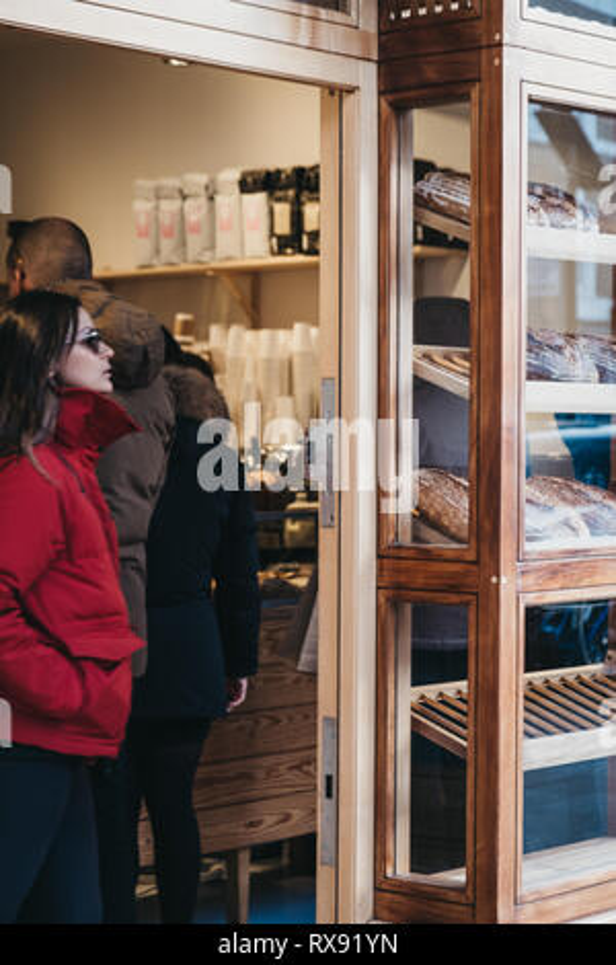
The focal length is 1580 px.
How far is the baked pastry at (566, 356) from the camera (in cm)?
342.2
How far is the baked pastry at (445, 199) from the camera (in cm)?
327.5
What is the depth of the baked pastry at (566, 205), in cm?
340.0
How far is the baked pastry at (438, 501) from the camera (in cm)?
328.1
